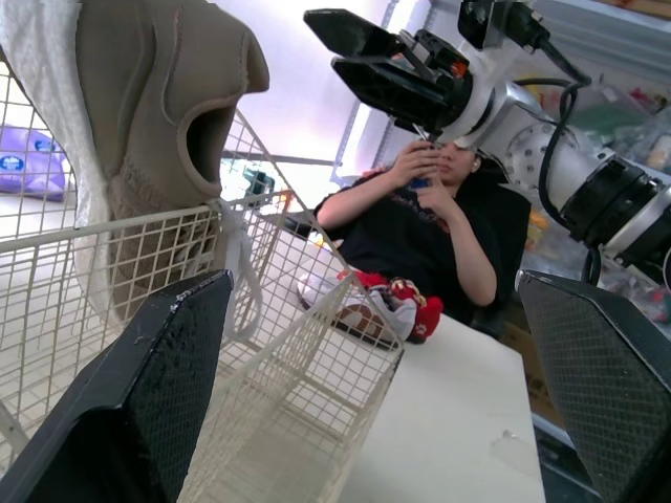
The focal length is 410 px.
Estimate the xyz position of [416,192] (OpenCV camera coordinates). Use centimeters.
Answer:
(20.5, -14.4, 105.8)

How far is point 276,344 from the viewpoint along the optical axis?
0.227 m

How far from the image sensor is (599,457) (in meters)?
0.070

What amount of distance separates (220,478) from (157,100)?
24.8 centimetres

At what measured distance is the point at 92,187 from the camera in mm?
203

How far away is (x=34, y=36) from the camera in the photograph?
6.84 inches

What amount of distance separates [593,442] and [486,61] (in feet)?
0.939

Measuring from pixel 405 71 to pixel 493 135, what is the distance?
0.329ft

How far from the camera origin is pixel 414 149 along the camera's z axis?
102.1 centimetres

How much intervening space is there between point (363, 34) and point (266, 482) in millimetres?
332

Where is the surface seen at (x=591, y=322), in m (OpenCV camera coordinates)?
(0.045, 0.013, 0.072)

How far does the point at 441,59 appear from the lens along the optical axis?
0.293 meters

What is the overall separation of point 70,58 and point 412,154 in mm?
905

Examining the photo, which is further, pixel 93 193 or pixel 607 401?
pixel 93 193

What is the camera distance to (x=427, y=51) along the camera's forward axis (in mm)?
291

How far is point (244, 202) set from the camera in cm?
24.0

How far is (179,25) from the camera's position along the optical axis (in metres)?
0.170

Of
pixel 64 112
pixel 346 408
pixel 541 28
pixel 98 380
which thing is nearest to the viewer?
pixel 98 380

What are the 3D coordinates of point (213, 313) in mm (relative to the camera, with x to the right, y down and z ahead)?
(-26, 14, 88)

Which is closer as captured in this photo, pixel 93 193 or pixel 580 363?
pixel 580 363

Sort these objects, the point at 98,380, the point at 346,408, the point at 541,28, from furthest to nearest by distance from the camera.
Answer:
1. the point at 346,408
2. the point at 541,28
3. the point at 98,380

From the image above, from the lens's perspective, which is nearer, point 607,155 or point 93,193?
point 93,193
